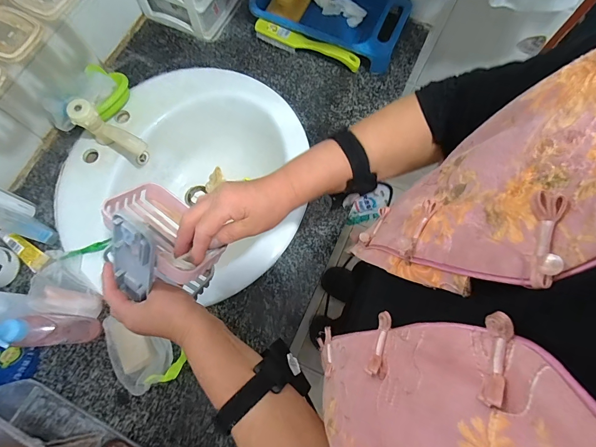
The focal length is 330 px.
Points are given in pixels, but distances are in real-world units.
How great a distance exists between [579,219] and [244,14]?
0.809 metres

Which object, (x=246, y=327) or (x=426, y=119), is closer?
(x=426, y=119)

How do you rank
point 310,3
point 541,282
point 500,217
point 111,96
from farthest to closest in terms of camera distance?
point 310,3
point 111,96
point 500,217
point 541,282

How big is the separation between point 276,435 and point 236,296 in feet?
0.968

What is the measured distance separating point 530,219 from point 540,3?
58.0cm

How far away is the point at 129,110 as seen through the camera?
26.53 inches

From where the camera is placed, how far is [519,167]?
0.195 m

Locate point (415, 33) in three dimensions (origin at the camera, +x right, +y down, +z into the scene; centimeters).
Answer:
(26.0, -42.2, 74.2)

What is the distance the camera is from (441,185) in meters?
0.258

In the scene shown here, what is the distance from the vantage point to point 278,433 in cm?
30.1

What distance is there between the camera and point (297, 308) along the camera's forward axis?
56.9 cm

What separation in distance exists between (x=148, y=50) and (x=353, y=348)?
0.762 meters

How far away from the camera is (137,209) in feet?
1.354

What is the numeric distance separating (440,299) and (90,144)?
2.214ft

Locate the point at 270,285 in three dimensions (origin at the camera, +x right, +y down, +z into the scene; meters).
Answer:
(-0.048, 0.108, 0.580)

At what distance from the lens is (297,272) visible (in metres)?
0.589

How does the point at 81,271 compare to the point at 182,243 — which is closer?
the point at 182,243

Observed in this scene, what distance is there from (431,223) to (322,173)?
0.156m

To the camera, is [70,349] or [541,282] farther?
[70,349]

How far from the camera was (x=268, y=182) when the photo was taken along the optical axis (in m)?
0.355

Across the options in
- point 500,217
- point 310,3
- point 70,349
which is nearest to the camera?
point 500,217

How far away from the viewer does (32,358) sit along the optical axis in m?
0.523

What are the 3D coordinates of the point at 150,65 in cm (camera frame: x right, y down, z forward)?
(-31.6, -33.8, 71.6)
